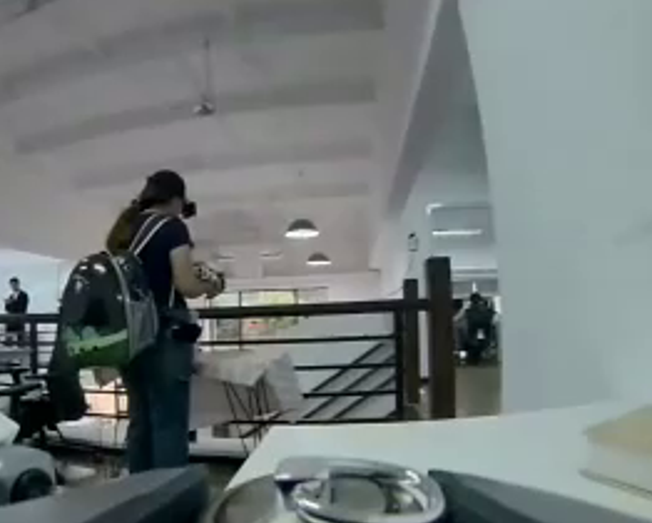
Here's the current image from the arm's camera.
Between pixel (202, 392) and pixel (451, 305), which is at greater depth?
pixel (451, 305)
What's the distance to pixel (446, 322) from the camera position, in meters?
2.35
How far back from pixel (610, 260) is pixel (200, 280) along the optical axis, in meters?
0.94
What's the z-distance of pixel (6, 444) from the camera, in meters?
0.10
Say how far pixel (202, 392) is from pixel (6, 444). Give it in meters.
2.04
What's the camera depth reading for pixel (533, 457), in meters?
0.38
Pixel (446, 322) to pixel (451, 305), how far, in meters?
0.12
